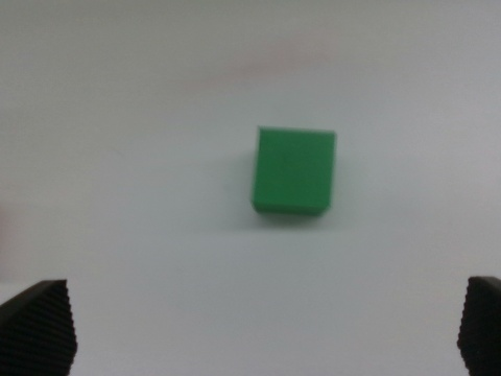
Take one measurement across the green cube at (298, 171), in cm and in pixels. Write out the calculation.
Physical span ≈ 4.9 cm
Opposite edges: (255, 168), (333, 175)
Apparent span = √((333 − 255)² + (175 − 168)²) = 78 px
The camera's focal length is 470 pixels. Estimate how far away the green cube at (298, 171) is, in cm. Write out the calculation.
Distance from the camera = focal length × physical span / apparent span = 470 × 4.9 / 78 = 29.5 cm
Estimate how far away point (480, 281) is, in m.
0.111
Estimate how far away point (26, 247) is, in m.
0.345
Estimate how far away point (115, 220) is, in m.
0.346
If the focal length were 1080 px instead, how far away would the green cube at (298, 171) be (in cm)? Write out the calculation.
Distance from the camera = focal length × physical span / apparent span = 1080 × 4.9 / 78 = 67.8 cm
